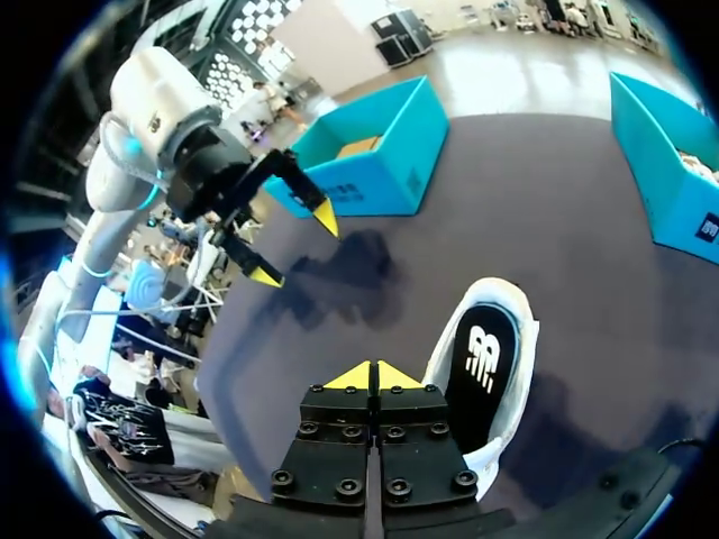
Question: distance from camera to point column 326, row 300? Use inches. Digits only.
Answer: 16.3

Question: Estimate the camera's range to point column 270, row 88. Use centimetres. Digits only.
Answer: 415.5

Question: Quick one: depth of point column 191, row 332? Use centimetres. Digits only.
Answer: 242.6

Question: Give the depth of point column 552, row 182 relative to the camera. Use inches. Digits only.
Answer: 10.9

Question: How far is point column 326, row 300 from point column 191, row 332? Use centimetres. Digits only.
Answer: 321.7

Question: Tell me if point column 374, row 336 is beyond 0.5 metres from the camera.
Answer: No

